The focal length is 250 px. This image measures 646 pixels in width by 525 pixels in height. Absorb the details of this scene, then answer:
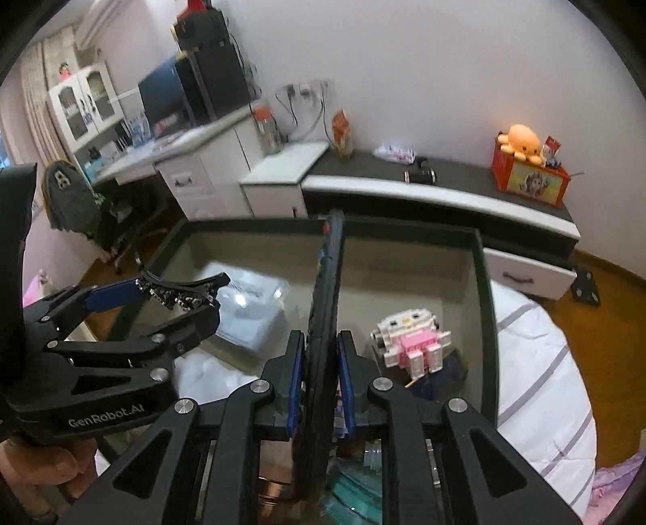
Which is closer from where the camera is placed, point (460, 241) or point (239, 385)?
point (239, 385)

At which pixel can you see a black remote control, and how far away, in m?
(323,307), 0.109 m

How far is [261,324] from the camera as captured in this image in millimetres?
167

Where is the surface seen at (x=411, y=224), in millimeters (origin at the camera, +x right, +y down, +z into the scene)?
(68, -39, 171)

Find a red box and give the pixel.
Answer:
(529, 180)

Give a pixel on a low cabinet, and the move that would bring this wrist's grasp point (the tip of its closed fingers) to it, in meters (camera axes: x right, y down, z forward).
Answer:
(444, 194), offset (0.443, -0.328, 0.634)

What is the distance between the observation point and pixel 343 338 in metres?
0.110

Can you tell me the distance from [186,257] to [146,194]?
66.85 inches

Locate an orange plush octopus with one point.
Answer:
[521, 141]

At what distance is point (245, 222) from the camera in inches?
8.46

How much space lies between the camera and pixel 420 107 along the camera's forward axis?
2.658 feet

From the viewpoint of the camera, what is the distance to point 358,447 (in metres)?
0.108

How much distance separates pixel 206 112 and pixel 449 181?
40.83 inches

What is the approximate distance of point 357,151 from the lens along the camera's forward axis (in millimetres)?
1069

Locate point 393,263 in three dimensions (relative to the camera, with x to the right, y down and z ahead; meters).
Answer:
(0.060, -0.011, 0.193)

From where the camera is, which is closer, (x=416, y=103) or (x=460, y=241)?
(x=460, y=241)

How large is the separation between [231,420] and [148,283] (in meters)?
0.146

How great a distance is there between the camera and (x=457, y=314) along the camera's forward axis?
171mm

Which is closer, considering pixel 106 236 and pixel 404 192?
pixel 404 192

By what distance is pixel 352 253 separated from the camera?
0.200 meters

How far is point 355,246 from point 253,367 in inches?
4.84
